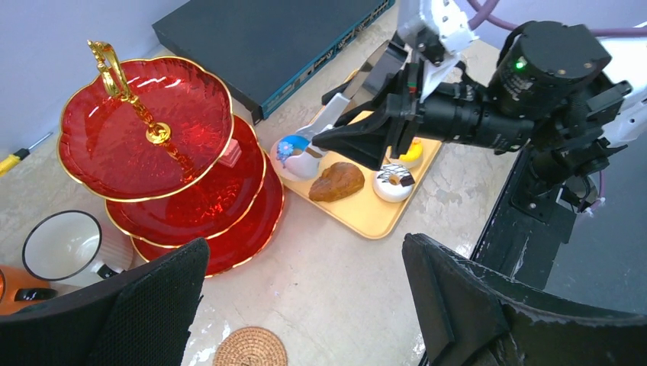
If you subtract the horizontal image position of the orange mug located at (25,290) from that of the glazed donut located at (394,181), measured from the left edge, is the result positive?
Answer:
yes
If this photo were flipped upside down, would the glazed donut appear below the white mug located at (77,252)?
Answer:
yes
In a list sorted by decreasing x-coordinate, would an object exactly at the image centre come before or after the white mug located at (77,252)?
Answer:
before
If the glazed donut is towed to the left on screen, is it being pulled toward the orange mug located at (25,290)?
Answer:
yes
Which is nearer to bumping into the bottom border of the picture: the white mug located at (77,252) or the glazed donut?
Answer:
the white mug
